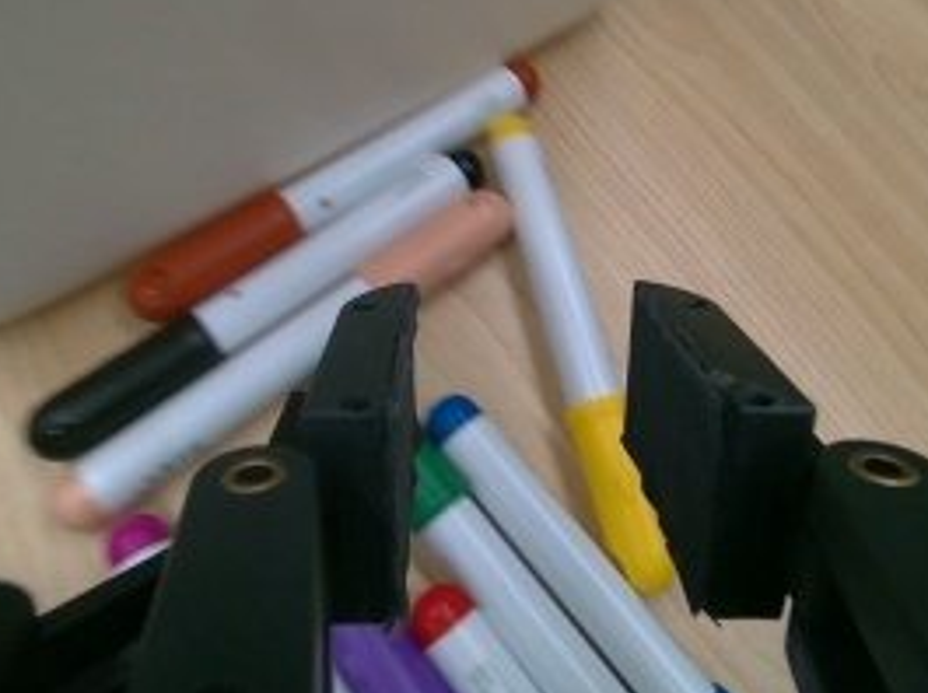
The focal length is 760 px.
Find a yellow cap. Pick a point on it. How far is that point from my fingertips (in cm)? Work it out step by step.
Where the fingertips would meet: pixel (521, 335), depth ~ 11.2 cm
Yellow cap: pixel (593, 421), depth ~ 18.9 cm
Forward = object depth - fingertip depth = 18.9 - 11.2 = 7.7 cm
Right of the fingertips ~ 2.4 cm
Down from the fingertips ~ 2.6 cm
Distance = sqrt(forward**2 + right**2 + down**2) = sqrt(7.7**2 + 2.4**2 + 2.6**2) = 8.5 cm
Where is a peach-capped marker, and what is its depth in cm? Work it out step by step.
Position in the image: (180, 428)
Edges: (56, 515), (506, 206)
Size in pixels = sqrt((506 - 56)**2 + (515 - 206)**2) = 546 px
True size ~ 13.3 cm
Distance from the camera = focal length * true size / size in pixels = 760 * 13.3 / 546 = 18.5 cm
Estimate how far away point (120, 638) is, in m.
0.06
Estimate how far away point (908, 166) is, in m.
0.25
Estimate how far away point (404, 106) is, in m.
0.21
